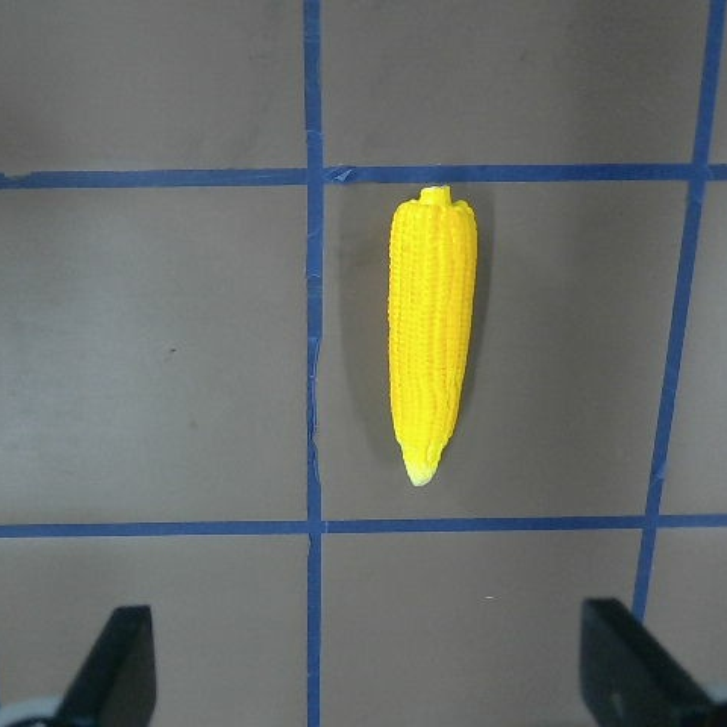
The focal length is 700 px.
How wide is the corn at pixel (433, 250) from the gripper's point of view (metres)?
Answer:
0.047 m.
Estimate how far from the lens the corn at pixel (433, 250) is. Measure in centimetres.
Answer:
39.7 cm.
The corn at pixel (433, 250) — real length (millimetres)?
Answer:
182 mm.
